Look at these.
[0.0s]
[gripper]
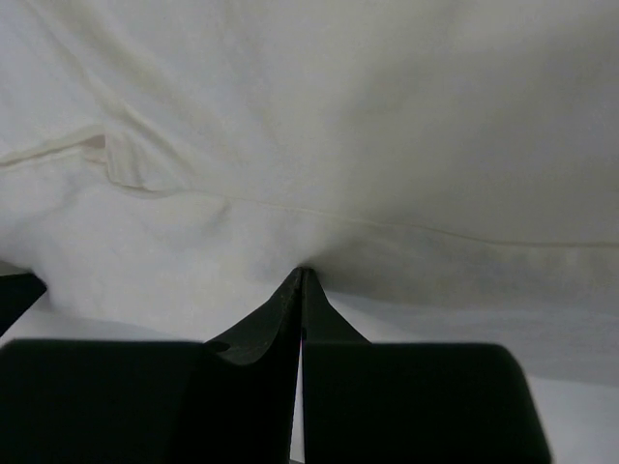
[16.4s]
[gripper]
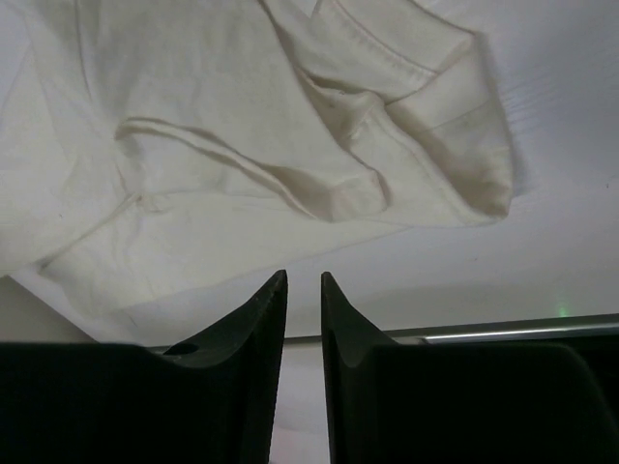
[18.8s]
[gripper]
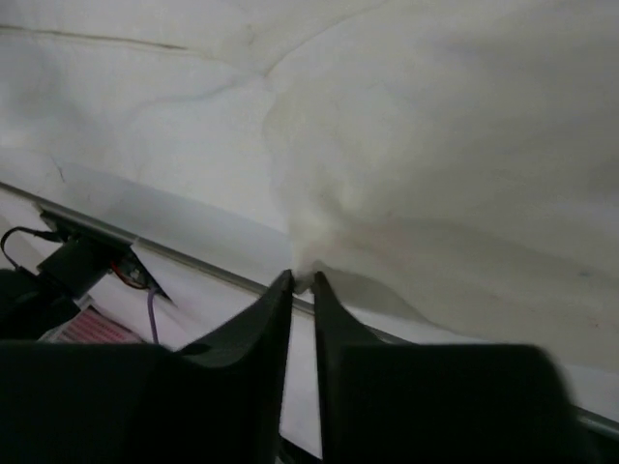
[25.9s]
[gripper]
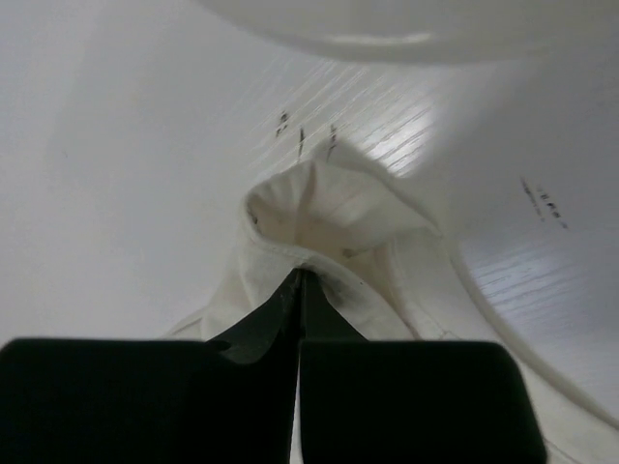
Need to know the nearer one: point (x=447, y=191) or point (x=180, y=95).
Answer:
point (x=447, y=191)
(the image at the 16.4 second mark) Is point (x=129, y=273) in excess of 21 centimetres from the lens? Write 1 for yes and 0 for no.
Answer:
1
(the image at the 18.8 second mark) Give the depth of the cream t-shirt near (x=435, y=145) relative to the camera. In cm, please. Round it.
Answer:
approximately 15 centimetres
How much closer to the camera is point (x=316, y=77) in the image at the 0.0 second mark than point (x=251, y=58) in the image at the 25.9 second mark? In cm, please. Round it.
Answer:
5 centimetres
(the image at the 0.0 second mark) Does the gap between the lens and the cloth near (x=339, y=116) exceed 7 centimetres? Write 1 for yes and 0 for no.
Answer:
1
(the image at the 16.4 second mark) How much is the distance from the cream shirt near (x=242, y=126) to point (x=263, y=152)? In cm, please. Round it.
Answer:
approximately 2 centimetres
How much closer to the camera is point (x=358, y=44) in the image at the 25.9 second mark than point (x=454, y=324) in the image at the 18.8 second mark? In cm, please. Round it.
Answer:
9 centimetres
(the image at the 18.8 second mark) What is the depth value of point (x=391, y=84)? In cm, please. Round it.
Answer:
approximately 14 centimetres
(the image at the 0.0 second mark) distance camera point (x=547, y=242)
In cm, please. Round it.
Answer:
approximately 10 centimetres
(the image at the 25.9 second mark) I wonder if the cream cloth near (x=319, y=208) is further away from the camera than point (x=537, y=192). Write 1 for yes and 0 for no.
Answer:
1
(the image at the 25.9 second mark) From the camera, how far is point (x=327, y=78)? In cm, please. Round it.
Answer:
approximately 14 centimetres
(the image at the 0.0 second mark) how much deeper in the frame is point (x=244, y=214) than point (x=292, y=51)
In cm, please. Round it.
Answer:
approximately 4 centimetres
